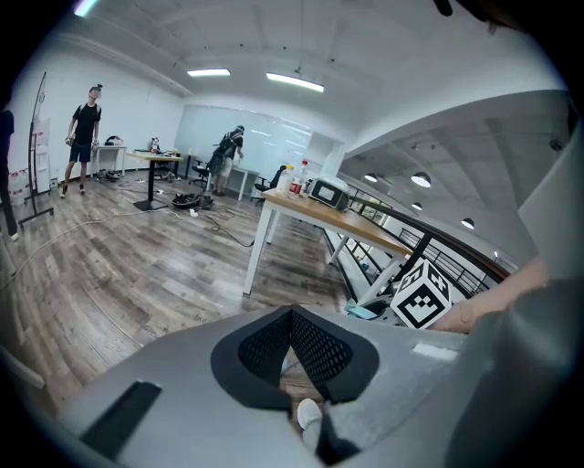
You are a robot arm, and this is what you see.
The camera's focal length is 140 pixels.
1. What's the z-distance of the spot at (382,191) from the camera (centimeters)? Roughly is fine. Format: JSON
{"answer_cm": 572}
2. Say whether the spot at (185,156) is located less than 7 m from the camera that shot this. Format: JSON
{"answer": true}
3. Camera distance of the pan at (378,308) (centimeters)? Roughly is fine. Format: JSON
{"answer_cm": 24}
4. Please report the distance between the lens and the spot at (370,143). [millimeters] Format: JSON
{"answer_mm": 2243}
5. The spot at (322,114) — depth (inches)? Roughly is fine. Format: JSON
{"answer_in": 119}
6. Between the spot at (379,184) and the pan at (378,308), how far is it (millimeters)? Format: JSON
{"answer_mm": 6926}
